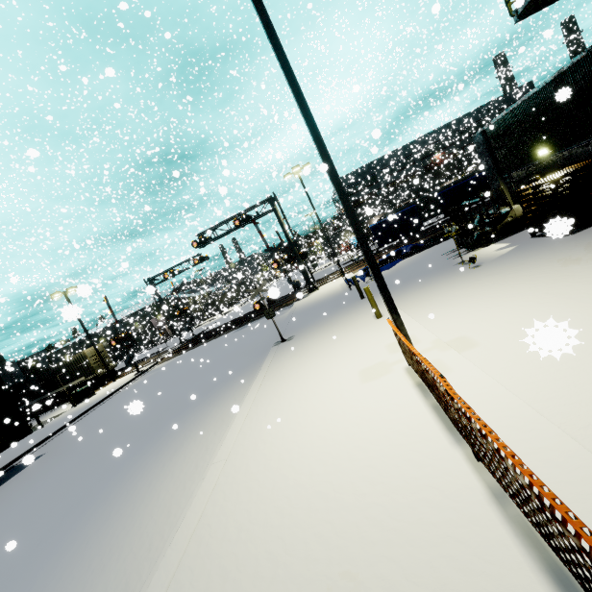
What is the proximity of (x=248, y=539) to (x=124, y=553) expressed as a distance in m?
2.95

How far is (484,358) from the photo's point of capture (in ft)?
18.6

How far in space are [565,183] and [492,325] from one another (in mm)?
7049

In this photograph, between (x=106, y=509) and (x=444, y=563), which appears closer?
(x=444, y=563)

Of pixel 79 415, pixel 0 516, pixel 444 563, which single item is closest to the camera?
pixel 444 563

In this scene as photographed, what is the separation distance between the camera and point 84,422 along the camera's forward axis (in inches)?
729

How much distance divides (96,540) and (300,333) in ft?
30.5

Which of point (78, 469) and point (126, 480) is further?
point (78, 469)

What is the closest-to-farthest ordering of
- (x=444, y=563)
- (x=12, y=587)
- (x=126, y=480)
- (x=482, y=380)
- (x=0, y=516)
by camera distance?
(x=444, y=563)
(x=482, y=380)
(x=12, y=587)
(x=126, y=480)
(x=0, y=516)

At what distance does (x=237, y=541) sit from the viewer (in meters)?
3.97

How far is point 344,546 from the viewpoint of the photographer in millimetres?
3240

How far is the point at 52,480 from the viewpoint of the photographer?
10.8m

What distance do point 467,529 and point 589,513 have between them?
974 millimetres

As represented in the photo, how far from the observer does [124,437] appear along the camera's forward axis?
1169cm

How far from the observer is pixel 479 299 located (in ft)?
28.0

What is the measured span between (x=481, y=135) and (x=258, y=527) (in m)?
19.0

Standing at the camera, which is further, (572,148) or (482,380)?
(572,148)

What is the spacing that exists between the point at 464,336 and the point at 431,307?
9.83 feet

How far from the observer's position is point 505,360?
534cm

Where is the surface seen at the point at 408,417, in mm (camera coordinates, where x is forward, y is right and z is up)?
(4779, 1763, -1907)

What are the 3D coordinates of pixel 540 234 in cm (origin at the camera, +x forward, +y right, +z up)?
(1198, 950, 235)

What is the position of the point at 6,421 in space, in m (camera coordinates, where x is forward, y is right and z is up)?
(10.79, -10.23, -4.44)

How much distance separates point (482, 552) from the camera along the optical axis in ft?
8.60
